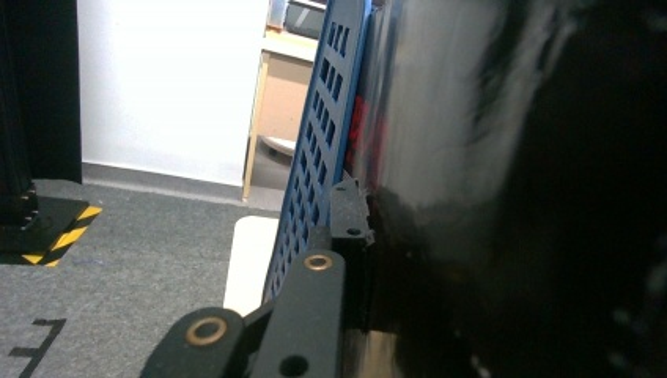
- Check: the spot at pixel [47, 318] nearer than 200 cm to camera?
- yes
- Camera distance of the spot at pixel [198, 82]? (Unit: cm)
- ~136.1 cm
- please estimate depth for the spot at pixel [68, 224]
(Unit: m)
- ~1.222 m
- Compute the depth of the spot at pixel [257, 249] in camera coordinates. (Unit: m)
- ~0.401 m
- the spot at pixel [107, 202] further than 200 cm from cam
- no
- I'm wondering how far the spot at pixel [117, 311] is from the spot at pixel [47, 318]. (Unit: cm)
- ~15.7 cm
